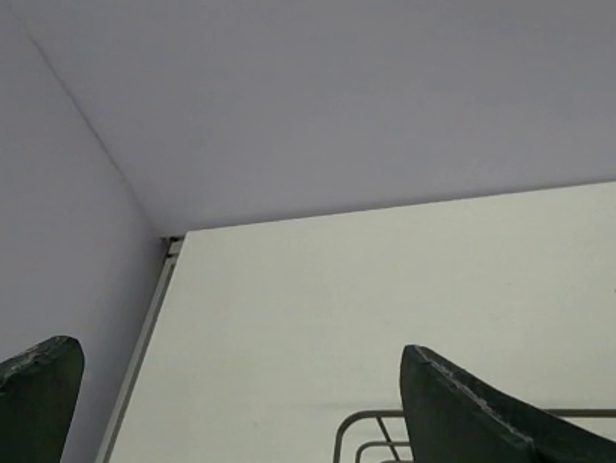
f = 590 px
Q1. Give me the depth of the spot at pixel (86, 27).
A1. 61.1cm

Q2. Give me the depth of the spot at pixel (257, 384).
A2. 59.0cm

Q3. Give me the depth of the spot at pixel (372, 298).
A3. 62.8cm

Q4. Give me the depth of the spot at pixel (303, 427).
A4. 54.2cm

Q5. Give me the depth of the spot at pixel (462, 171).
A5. 67.7cm

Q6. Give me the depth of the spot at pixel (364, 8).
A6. 56.0cm

